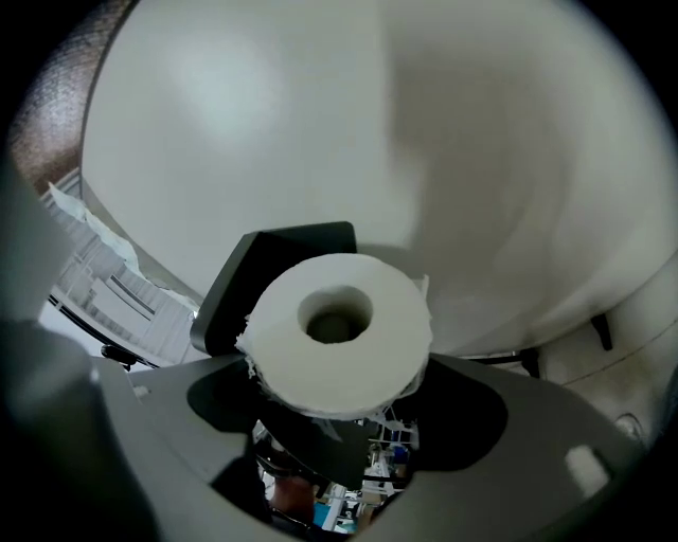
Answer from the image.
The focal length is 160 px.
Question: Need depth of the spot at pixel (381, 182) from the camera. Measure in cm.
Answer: 8.5 centimeters.

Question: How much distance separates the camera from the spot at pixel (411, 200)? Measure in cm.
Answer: 9.1 centimeters.

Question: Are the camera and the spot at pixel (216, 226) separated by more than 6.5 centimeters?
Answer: Yes.

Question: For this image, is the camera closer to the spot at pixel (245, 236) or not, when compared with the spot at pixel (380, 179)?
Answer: No.

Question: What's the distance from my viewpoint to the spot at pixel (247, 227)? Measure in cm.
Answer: 12.9 centimeters.

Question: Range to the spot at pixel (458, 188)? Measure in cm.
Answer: 7.8 centimeters.

